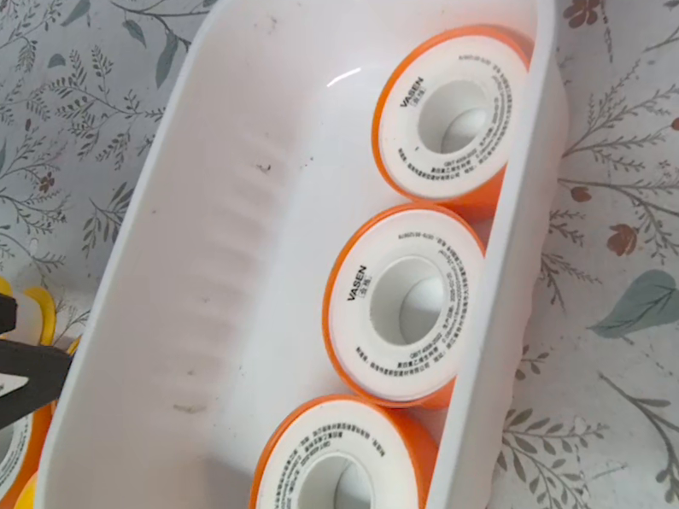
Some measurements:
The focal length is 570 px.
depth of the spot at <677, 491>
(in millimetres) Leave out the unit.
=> 163
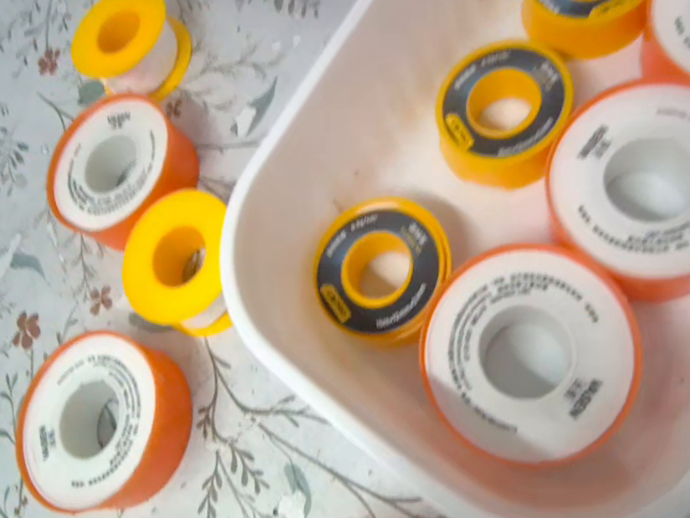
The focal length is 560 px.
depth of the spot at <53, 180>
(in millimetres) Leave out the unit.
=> 298
